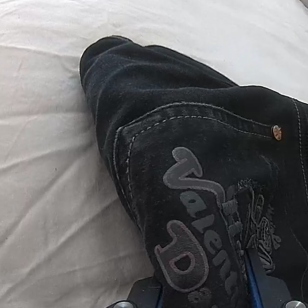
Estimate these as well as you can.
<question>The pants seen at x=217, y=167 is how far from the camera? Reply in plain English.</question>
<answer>Approximately 10.6 cm.</answer>
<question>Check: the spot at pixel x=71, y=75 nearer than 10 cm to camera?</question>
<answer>No.</answer>
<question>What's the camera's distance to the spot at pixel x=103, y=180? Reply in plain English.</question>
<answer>The depth is 14.5 cm.</answer>
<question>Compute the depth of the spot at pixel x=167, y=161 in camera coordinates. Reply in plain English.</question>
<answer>About 9.7 cm from the camera.</answer>
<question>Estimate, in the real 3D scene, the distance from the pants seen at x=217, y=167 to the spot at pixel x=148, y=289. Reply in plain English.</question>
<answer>Roughly 5.4 cm in a straight line.</answer>
